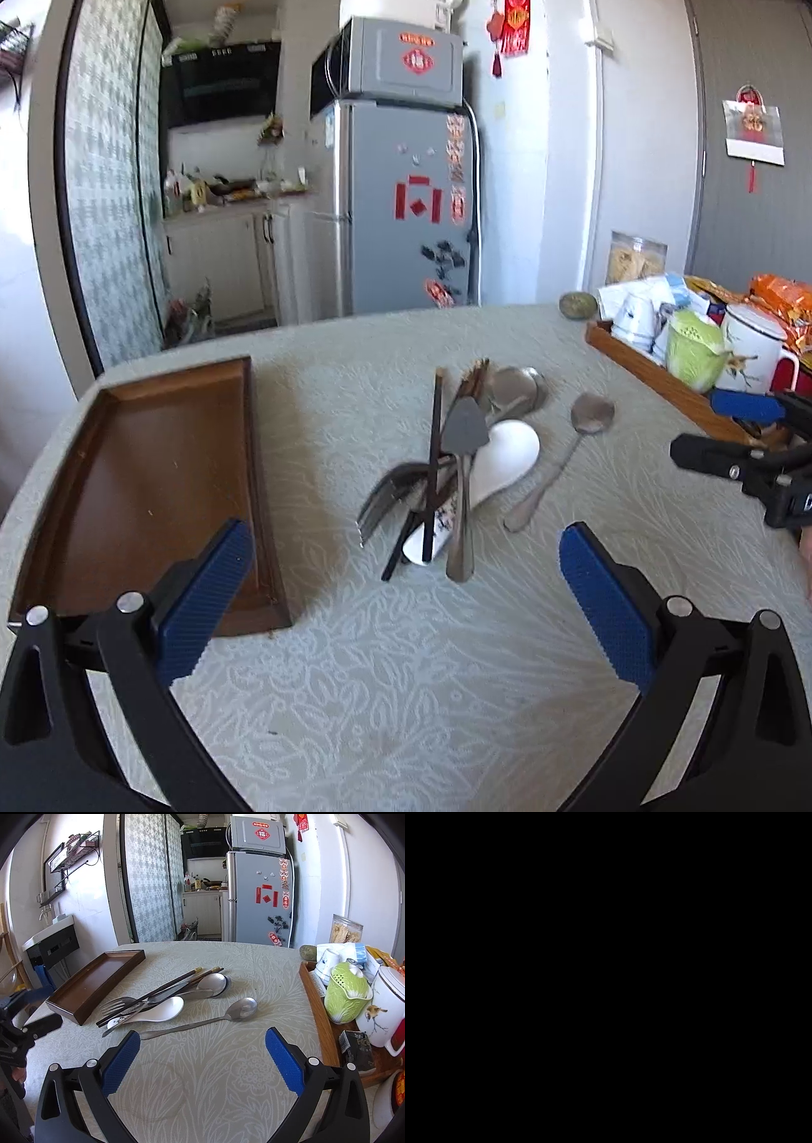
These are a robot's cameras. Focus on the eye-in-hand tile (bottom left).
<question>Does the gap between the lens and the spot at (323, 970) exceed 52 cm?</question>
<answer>nope</answer>
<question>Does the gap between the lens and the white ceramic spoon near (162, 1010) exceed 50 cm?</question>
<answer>nope</answer>
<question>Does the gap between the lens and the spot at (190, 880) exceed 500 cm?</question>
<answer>nope</answer>
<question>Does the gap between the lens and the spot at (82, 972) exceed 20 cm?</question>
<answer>yep</answer>
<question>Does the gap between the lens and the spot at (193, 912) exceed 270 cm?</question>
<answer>nope</answer>
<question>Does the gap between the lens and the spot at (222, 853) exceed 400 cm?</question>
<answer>nope</answer>
